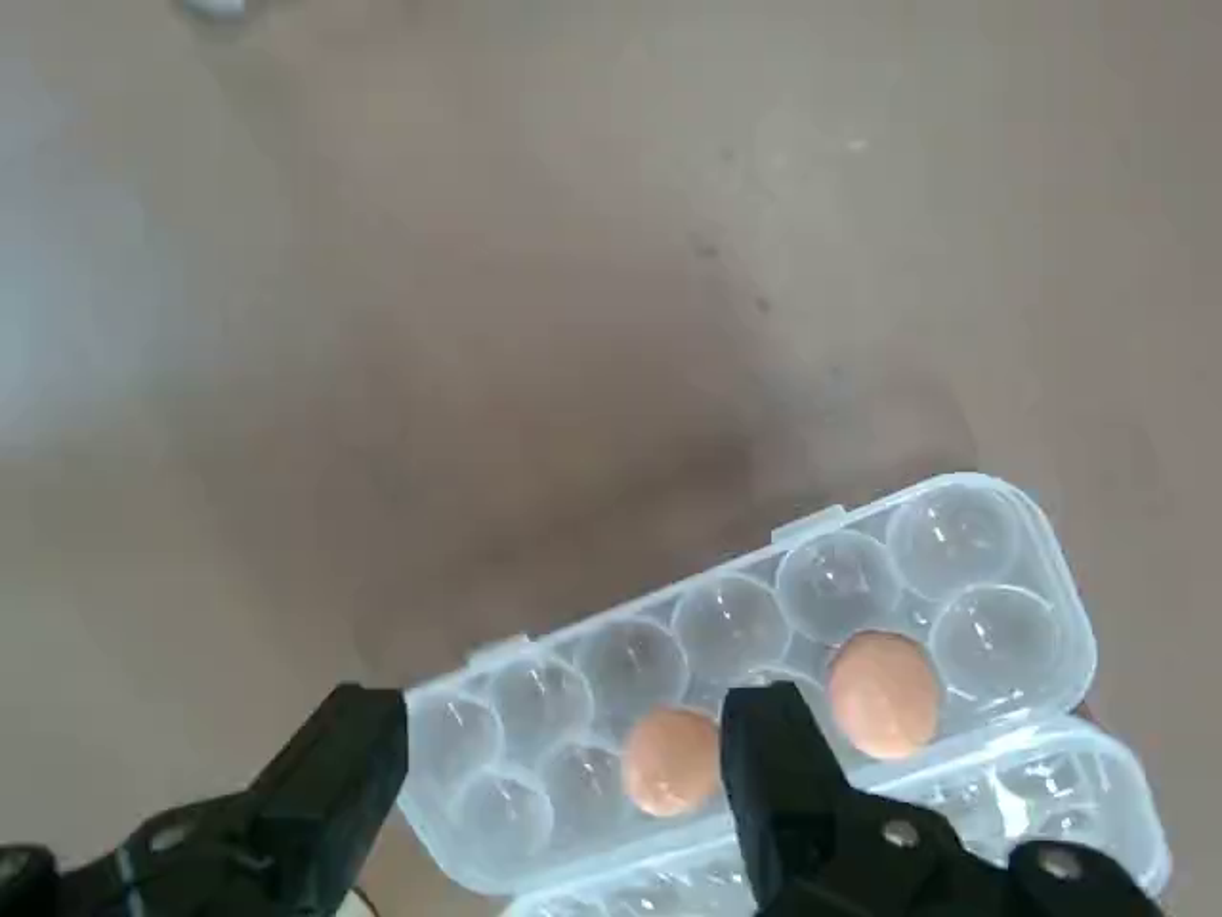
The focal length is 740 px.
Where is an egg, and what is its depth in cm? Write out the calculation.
Location: (884, 692)
Edge pixels: (883, 633), (883, 757)
Size in pixels = 757 - 633 = 124 px
Physical size: about 4.8 cm
Distance from the camera = focal length * physical size / size in pixels = 740 * 4.8 / 124 = 28.6 cm
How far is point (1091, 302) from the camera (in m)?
0.288
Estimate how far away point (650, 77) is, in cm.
29.2
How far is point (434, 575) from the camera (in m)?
0.357
